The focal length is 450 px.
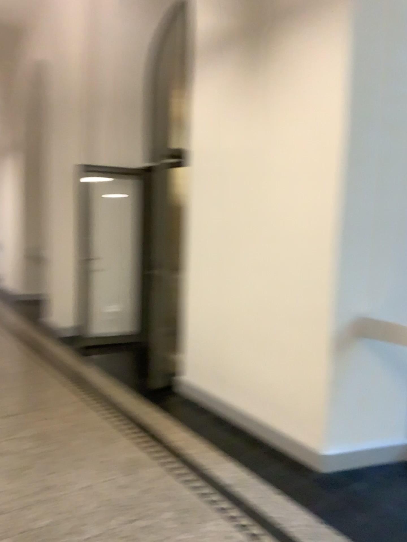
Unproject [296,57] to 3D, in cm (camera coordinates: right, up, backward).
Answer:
(57, 132, -281)

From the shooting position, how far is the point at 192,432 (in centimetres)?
321

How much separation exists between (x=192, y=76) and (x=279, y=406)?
8.80 ft

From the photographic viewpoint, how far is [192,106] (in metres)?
3.72

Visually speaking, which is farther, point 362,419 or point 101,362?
point 101,362

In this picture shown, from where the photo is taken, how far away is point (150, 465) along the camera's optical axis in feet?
8.97

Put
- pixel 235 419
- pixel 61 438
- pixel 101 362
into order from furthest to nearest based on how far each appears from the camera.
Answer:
pixel 101 362, pixel 235 419, pixel 61 438

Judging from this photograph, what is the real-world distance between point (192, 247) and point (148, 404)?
135 cm

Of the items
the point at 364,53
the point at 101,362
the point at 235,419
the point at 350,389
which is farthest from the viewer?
the point at 101,362

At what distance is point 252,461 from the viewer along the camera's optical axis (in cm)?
281

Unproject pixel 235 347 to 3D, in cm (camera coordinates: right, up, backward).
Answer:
(23, -58, -338)

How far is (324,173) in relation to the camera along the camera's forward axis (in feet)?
8.80

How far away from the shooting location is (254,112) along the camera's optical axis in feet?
10.3

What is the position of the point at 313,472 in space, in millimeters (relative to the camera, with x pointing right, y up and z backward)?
(651, -1209, -2701)

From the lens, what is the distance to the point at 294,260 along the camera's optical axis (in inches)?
113

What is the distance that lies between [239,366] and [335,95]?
1.93 m

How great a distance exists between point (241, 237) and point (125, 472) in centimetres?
172

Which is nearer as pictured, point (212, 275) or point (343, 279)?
point (343, 279)

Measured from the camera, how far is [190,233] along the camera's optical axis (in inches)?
151

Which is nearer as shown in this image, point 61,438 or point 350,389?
point 350,389

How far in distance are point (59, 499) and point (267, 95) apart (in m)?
2.73

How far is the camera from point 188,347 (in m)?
3.87

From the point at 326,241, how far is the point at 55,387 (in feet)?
8.78
